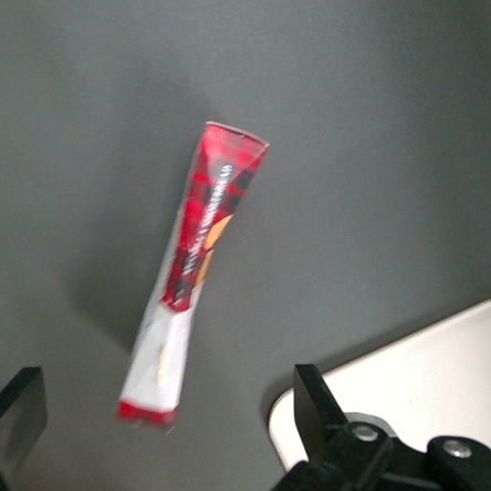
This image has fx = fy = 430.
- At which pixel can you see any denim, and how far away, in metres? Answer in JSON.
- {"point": null, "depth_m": null}
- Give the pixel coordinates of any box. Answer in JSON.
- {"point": [201, 240]}
